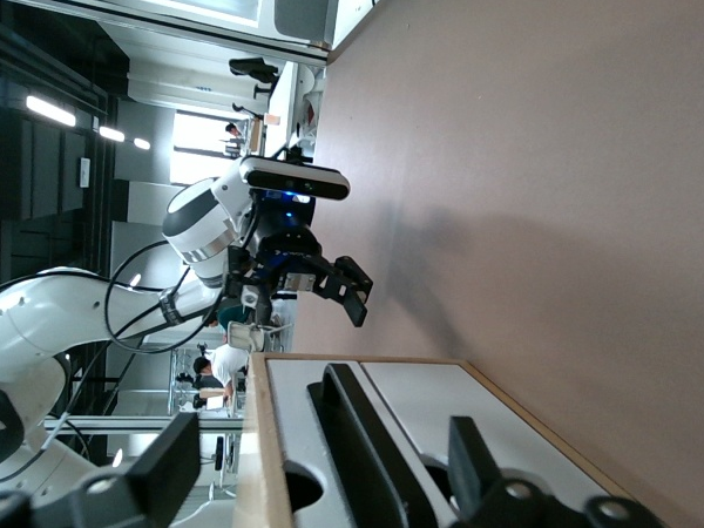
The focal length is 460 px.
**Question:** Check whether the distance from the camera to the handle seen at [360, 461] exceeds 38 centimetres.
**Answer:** no

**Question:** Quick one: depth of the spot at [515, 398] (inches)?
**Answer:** 14 inches

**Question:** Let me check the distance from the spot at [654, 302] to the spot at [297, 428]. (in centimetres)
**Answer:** 22 centimetres

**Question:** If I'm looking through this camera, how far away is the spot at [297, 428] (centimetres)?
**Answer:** 27 centimetres

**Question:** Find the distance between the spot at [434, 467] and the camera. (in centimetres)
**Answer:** 25 centimetres

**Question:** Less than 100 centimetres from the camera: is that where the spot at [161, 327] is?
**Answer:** yes

